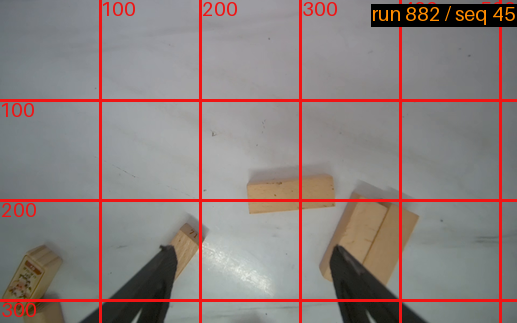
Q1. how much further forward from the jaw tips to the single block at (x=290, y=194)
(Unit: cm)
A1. 6.3

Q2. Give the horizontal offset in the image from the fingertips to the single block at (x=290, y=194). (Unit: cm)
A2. 3.5 right

